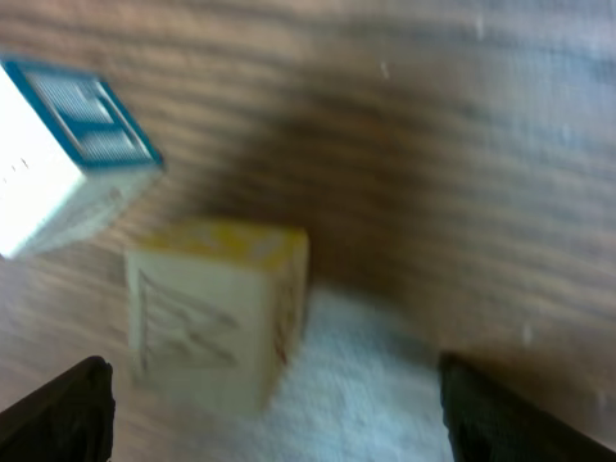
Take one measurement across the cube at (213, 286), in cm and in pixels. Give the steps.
Real size: about 4.2 cm
Endpoints: (203, 406), (220, 219)
Apparent size = sqrt((220 - 203)^2 + (406 - 219)^2) = 188 px
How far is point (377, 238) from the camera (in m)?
0.096
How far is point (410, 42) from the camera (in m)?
0.086
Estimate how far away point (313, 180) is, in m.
0.097
